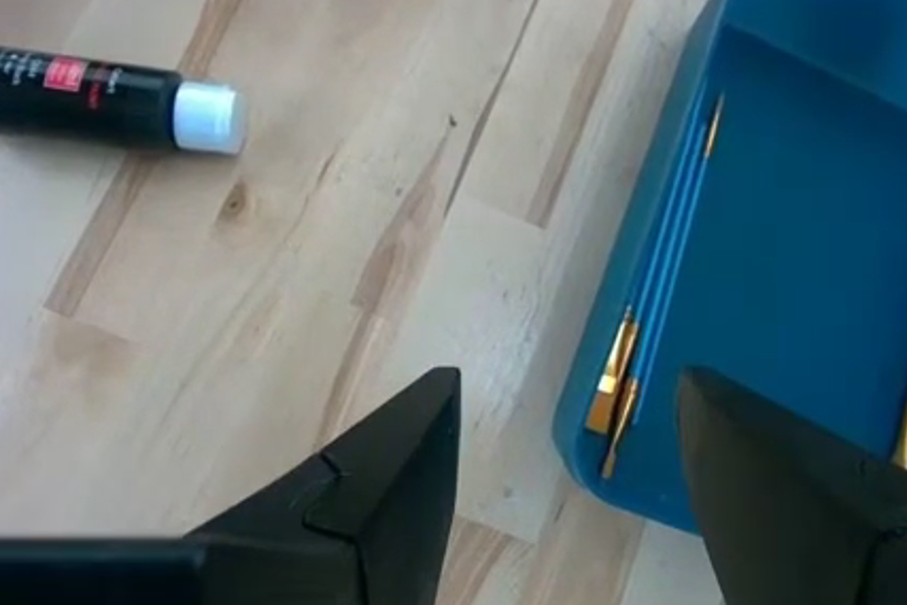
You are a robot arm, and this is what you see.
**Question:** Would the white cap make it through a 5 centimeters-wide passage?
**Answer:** Yes.

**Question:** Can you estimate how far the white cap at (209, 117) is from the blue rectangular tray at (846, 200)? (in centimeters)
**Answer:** 29.8 centimeters.

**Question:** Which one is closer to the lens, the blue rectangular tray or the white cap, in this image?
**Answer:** The white cap.

